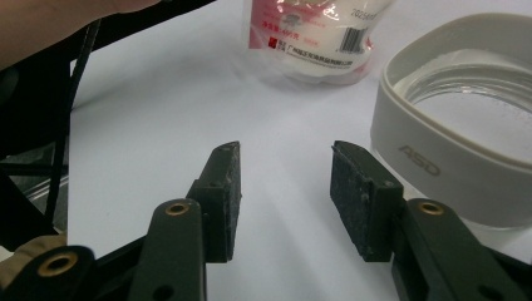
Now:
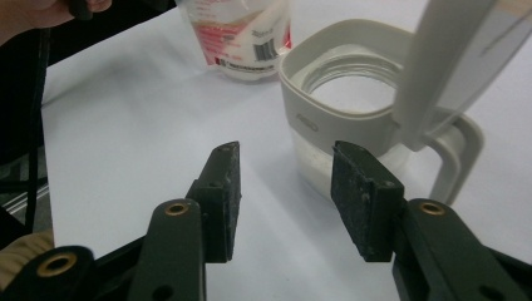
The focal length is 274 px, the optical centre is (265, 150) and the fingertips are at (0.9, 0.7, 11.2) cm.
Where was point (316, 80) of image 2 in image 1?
[422, 93]
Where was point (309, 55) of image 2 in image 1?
[416, 59]
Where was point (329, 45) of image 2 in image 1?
[446, 48]
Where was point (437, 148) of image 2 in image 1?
out of view
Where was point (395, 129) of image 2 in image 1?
out of view
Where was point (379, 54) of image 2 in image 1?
[520, 66]
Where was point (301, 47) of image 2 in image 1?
[412, 46]
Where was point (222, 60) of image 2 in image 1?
[282, 43]
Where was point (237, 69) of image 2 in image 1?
[303, 58]
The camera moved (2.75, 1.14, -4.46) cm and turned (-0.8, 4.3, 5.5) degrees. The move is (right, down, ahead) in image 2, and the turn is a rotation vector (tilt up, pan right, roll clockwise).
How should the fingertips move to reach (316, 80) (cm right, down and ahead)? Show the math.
Same point in image 1: (422, 93)
Lens distortion: small
With the camera's turn undone = (422, 93) rotated by (0.8, -4.3, -5.5) degrees = (390, 78)
Parallax in x = 390 - 316 = 74 px
Pixels from centre = 390 - 265 = 125 px
Depth = (focal length × move right - pixels from centre × move ahead) / parallax = (274 × 2.75 - 125 × (-4.46)) / 74 = (753.5 - (-557.5)) / 74 = 1311 / 74 = 17.7 cm
Right of the camera = (x - centre x) × depth / focal length = (316 - 265) × 17.7 / 274 = 3.3 cm
Down from the camera = (y - centre y) × depth / focal length = (80 - 150) × 17.7 / 274 = -4.5 cm
From the fingertips = (right, down, depth) - fingertips = (3.3, -4.5, 17.7) - (0.9, 0.7, 11.2) = (2.4, -5.2, 6.5) cm
Between the fingers? no
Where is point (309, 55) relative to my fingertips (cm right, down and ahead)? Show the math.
Same point in image 1: (416, 59)
Lens distortion: small
With the camera's turn undone = (416, 59) rotated by (0.8, -4.3, -5.5) degrees = (382, 45)
Parallax in x = 382 - 309 = 73 px
Pixels from centre = 382 - 265 = 117 px
Depth = (focal length × move right - pixels from centre × move ahead) / parallax = (274 × 2.75 - 117 × (-4.46)) / 73 = (753.5 - (-521.82)) / 73 = 1275.32 / 73 = 17.5 cm
Right of the camera = (x - centre x) × depth / focal length = (309 - 265) × 17.5 / 274 = 2.8 cm
Down from the camera = (y - centre y) × depth / focal length = (55 - 150) × 17.5 / 274 = -6.1 cm
From the fingertips = (right, down, depth) - fingertips = (2.8, -6.1, 17.5) - (0.9, 0.7, 11.2) = (1.9, -6.8, 6.3) cm
Between the fingers? no
